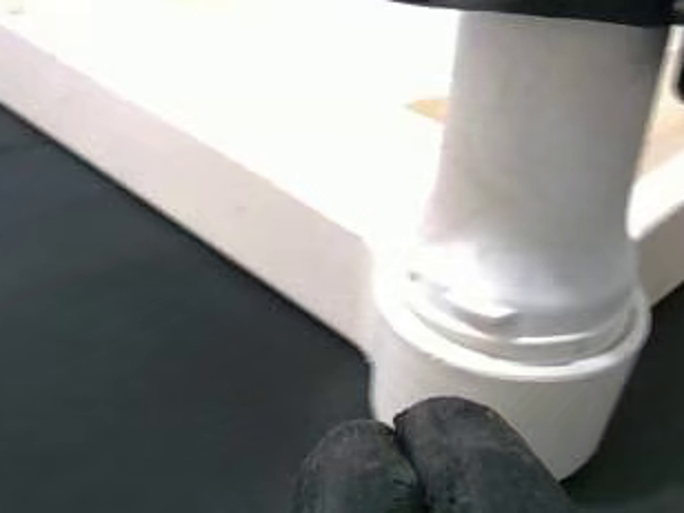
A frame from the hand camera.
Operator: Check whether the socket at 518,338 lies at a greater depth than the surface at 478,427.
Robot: Yes
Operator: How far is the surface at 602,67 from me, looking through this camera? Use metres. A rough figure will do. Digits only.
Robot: 0.14
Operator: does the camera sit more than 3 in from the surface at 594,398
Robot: Yes
